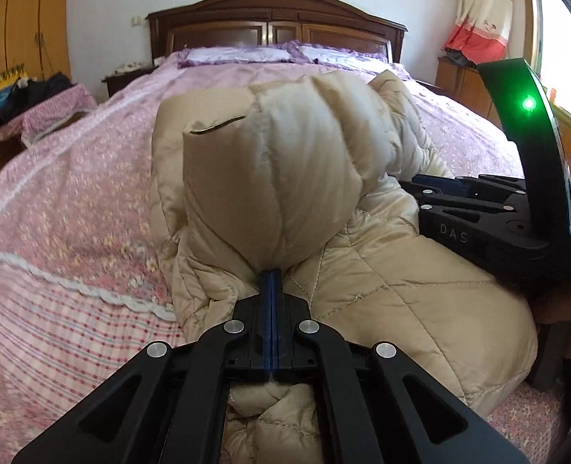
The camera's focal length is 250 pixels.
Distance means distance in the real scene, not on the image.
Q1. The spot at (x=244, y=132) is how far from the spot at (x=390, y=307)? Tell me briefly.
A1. Estimated: 8.7cm.

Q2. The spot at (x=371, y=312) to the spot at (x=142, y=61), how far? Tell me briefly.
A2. Straight line: 217.3cm.

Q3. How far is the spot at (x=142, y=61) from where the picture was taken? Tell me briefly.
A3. Roughly 132.6cm.

